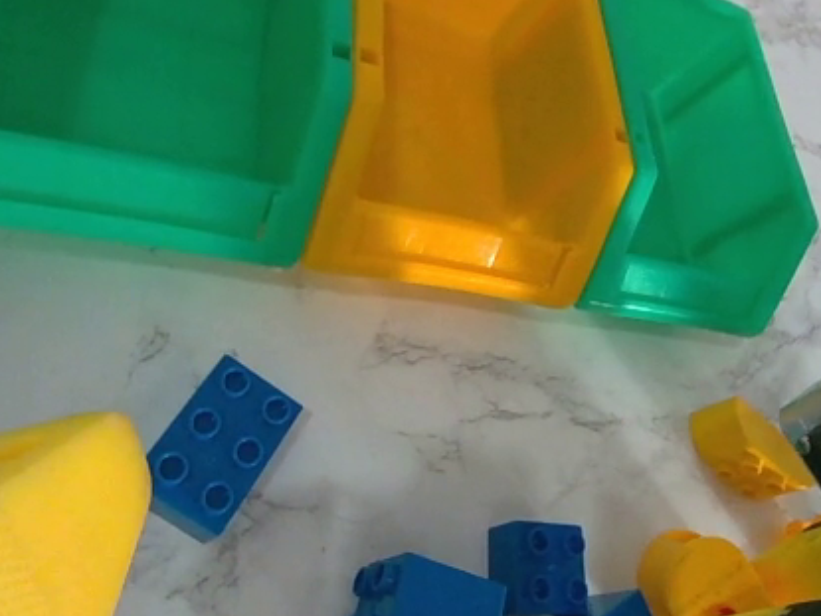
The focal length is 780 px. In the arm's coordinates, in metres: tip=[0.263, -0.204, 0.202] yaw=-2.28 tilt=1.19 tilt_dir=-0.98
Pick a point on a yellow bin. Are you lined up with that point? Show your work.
Yellow bin: pixel (487, 260)
Where the gripper would land if lowered vertically: (169, 608)
Error right in the picture ≈ 0.078 m
Error up in the picture ≈ 0.127 m
Picture right, in the arm's axes = (cos(yaw), sin(yaw)) = (cos(-2.28), sin(-2.28)) = (-0.651, -0.759)
Picture up, in the arm's axes = (-sin(yaw), cos(yaw)) = (0.759, -0.651)
Move = error right × picture right + error up × picture up = 0.078 × (-0.651, -0.759) + 0.127 × (0.759, -0.651) = (0.046, -0.142) m
New position = tip + move = (0.263, -0.204) + (0.046, -0.142) = (0.309, -0.346) m
Distance to move = √(0.046² + (-0.142)²) = 0.149 m
Lined up (within 0.02 m)? 0.149 ≥ 0.02, so no
